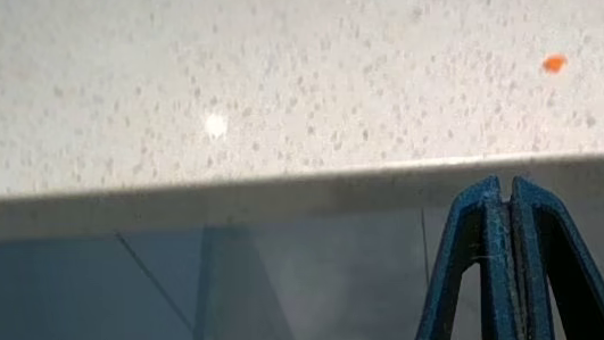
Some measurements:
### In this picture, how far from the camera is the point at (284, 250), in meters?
about 1.274 meters

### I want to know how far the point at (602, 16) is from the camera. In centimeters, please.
about 37.8 centimeters

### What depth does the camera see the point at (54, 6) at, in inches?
about 17.3 inches

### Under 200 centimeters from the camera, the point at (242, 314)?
yep

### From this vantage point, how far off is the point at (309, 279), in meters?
about 1.236 meters

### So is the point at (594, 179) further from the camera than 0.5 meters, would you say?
nope

